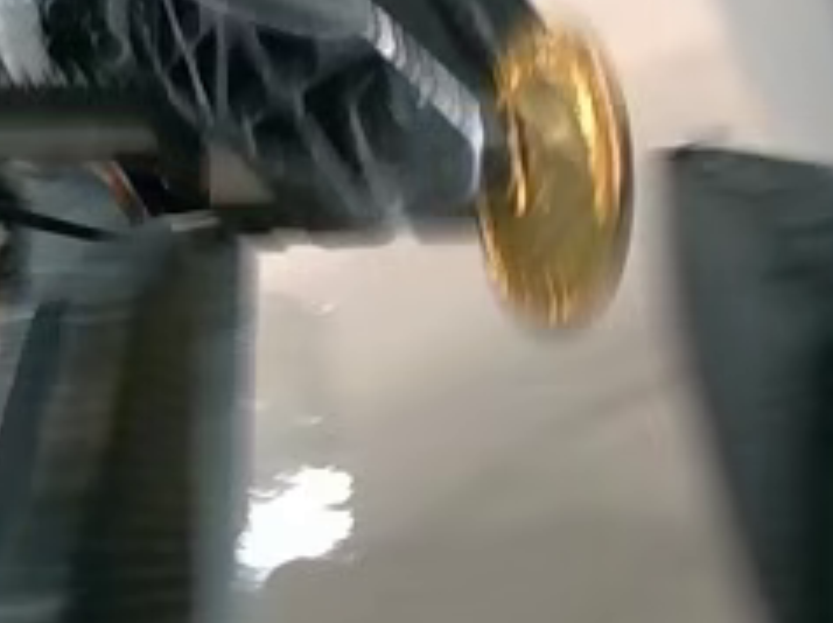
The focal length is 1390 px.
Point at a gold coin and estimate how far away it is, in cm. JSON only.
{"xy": [558, 211], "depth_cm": 10.7}
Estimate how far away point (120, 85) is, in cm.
18.1
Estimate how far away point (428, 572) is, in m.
0.371
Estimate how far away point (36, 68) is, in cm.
20.7
